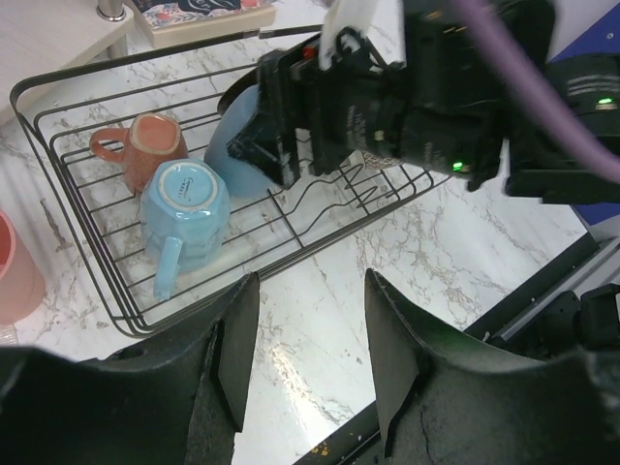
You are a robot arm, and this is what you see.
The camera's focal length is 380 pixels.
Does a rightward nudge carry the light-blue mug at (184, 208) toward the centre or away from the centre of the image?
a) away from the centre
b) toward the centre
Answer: b) toward the centre
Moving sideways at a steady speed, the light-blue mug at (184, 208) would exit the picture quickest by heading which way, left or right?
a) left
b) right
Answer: a) left
